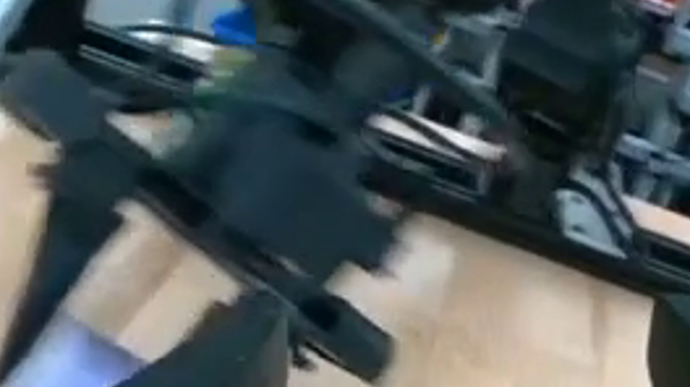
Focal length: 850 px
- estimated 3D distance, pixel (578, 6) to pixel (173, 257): 28.6 centimeters.
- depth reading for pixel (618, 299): 55.8 centimeters.
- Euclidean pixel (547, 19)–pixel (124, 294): 30.2 centimeters.
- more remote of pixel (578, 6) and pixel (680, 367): Pixel (578, 6).
